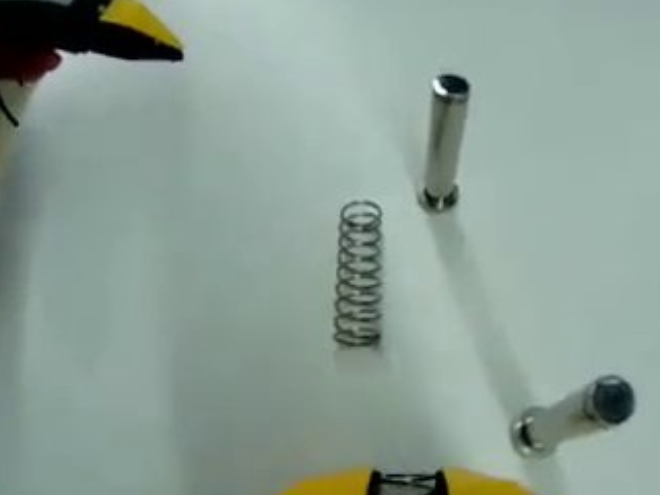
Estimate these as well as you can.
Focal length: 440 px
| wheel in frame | NO |
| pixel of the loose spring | (355,275) |
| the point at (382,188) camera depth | 0.179 meters |
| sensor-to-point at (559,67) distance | 0.211 meters |
